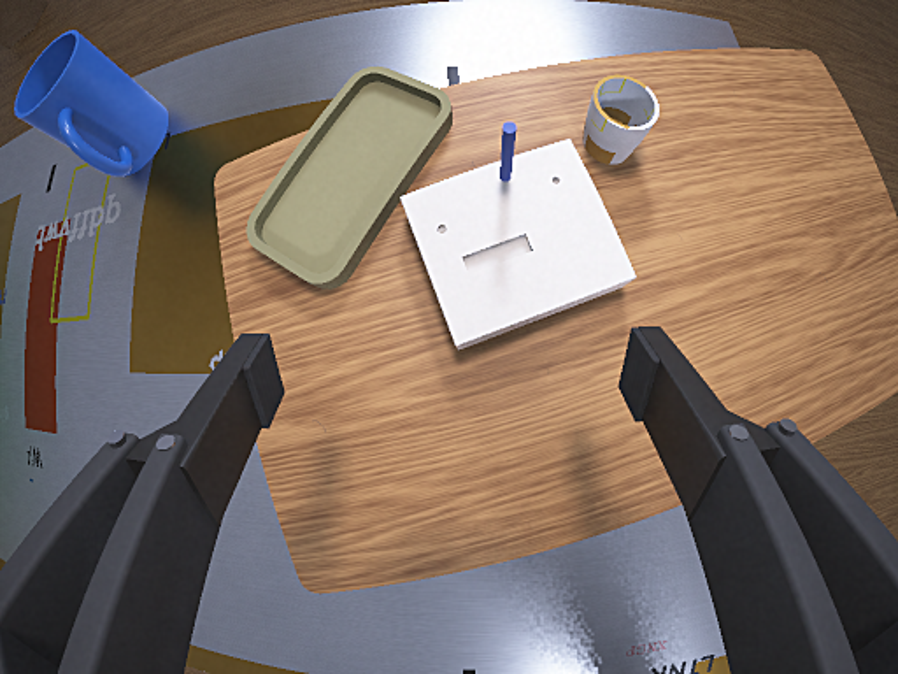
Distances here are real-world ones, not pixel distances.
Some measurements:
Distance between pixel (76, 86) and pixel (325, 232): 20 cm
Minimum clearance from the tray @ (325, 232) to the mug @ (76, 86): 11 cm
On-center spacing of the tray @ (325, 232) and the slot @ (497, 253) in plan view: 10 cm
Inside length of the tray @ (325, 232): 13 cm
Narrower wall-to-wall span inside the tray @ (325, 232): 6 cm
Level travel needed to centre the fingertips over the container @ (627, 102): 16 cm
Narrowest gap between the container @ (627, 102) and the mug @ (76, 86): 30 cm
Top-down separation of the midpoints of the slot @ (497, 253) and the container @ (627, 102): 11 cm
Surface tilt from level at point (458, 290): 0 degrees
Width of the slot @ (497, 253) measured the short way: 1 cm
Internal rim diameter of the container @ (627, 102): 3 cm
